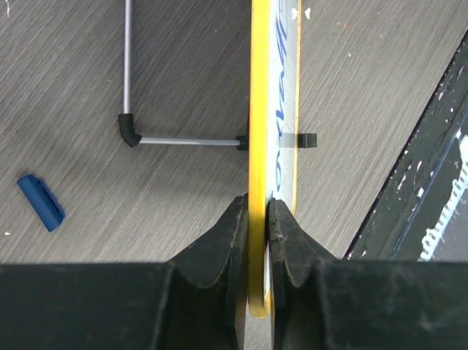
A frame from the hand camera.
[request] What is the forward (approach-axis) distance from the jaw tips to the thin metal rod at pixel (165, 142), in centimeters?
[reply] about 11.8 centimeters
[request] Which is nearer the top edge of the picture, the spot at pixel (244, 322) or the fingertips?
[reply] the fingertips
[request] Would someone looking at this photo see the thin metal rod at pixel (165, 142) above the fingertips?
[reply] yes
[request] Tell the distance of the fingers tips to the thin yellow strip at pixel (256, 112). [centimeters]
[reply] about 4.4 centimeters
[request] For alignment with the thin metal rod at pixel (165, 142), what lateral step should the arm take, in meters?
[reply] left 0.076 meters
